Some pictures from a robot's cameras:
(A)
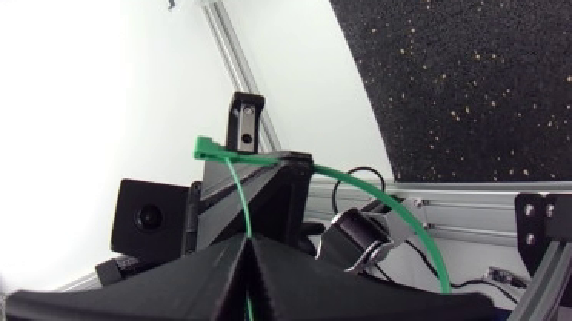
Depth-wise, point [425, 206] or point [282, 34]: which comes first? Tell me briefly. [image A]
Closer: point [425, 206]
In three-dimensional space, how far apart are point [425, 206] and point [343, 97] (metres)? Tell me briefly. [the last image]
Straight line: 0.233 metres.
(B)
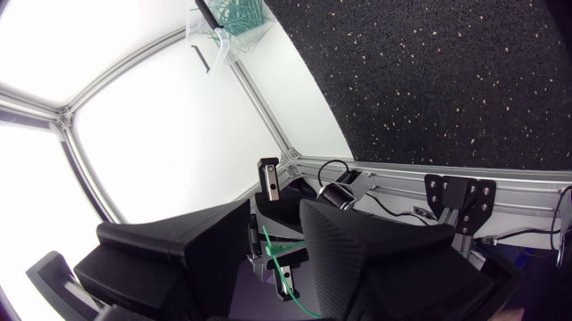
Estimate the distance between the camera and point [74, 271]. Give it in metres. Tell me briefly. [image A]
Somewhere near 0.643 metres.
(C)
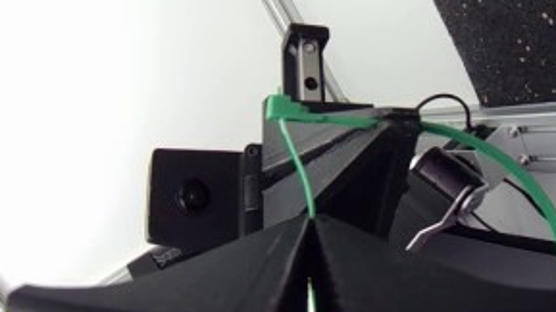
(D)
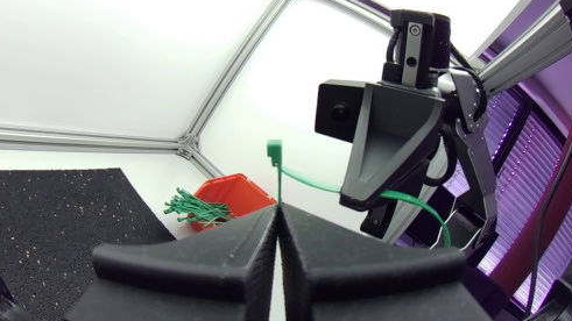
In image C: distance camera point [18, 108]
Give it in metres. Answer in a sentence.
It's roughly 0.668 metres from the lens.
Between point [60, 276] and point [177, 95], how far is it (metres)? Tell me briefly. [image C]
About 0.402 metres, straight-line.
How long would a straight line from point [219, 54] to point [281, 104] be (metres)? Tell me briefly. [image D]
Roughly 0.271 metres.
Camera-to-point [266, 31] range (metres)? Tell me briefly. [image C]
Roughly 0.823 metres.
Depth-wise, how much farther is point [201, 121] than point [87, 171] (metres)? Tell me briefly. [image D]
By about 0.436 metres.
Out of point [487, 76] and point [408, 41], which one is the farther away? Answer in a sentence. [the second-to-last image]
That would be point [408, 41].
